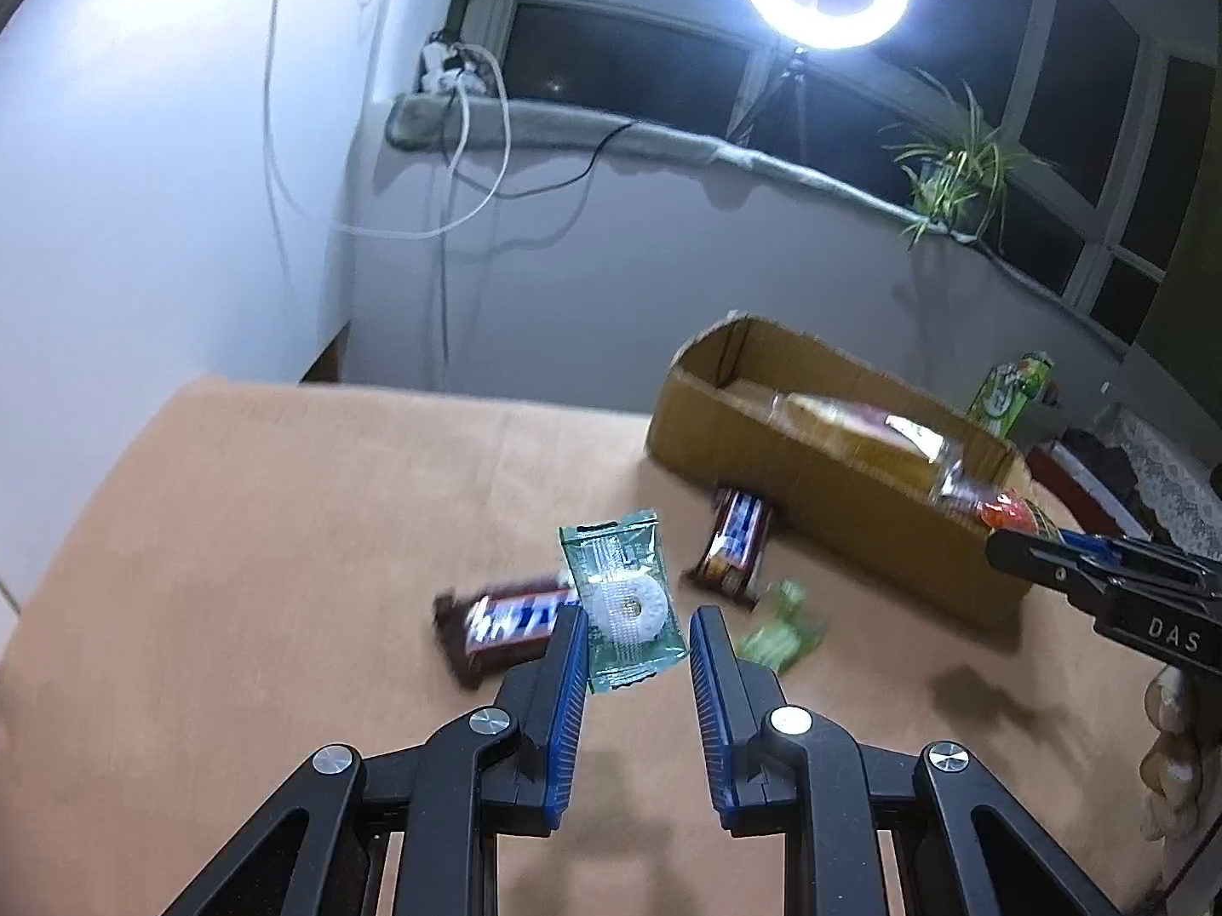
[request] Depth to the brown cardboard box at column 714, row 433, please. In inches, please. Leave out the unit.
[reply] 11.2
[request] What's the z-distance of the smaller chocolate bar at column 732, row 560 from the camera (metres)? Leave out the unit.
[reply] 0.244
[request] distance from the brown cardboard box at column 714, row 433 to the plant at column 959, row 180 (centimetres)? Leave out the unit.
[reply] 66.2
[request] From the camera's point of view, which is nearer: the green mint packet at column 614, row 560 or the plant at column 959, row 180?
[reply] green mint packet
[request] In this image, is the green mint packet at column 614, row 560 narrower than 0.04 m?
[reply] Yes.
